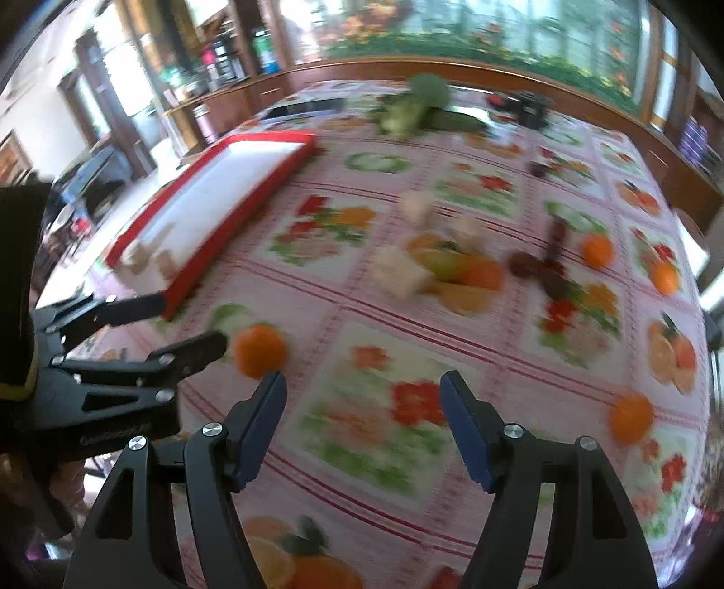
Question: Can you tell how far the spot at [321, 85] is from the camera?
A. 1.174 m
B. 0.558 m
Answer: B

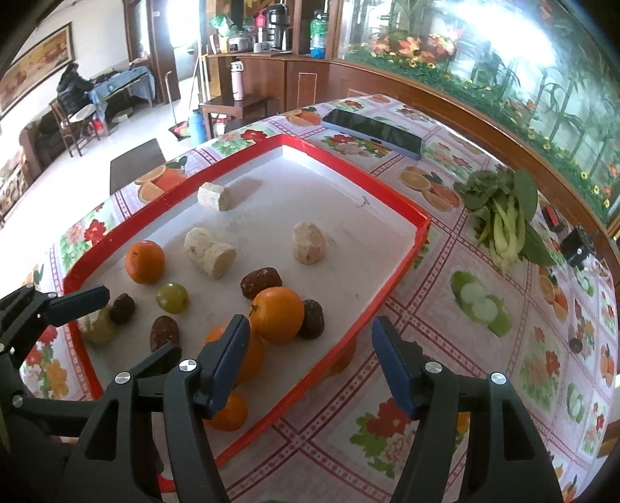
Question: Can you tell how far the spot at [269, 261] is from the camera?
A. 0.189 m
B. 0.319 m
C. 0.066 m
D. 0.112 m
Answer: A

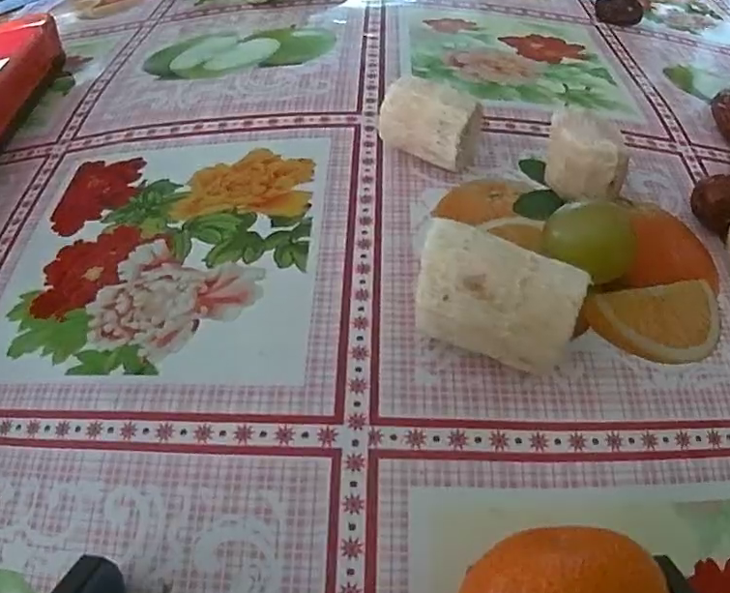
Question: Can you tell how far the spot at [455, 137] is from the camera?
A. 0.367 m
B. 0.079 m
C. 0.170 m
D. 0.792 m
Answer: C

